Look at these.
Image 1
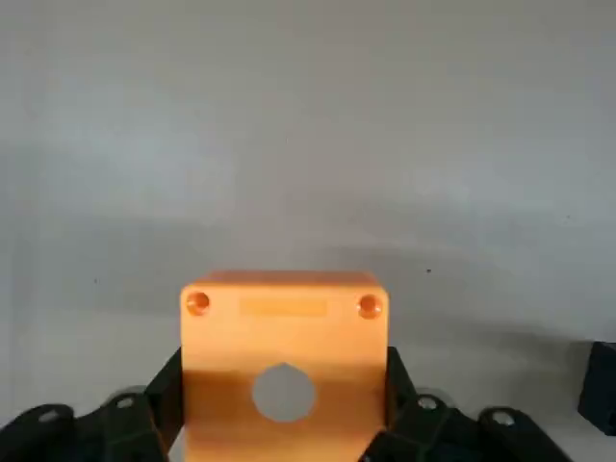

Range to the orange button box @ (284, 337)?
4.9 inches

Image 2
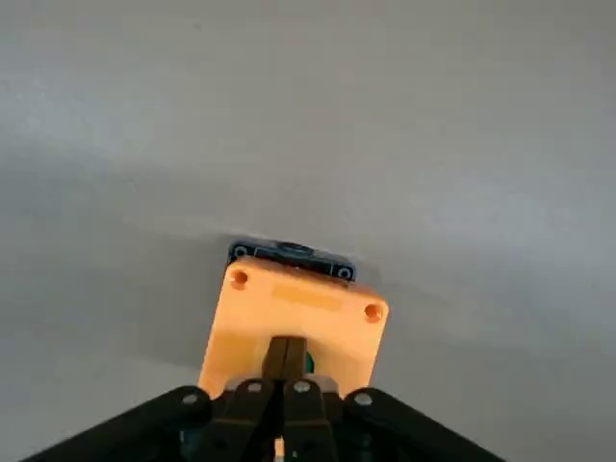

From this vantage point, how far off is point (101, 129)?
8.6 inches

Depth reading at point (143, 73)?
8.5 inches

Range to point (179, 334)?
9.1 inches

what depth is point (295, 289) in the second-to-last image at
4.9 inches

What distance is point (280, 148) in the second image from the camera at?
8.8 inches

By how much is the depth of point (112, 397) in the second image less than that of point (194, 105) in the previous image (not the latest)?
3.4 inches

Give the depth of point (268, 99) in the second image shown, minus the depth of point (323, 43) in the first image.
-3.7 inches

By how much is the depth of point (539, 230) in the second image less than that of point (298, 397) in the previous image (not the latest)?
4.5 inches

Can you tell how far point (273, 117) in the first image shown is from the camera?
12.6 inches

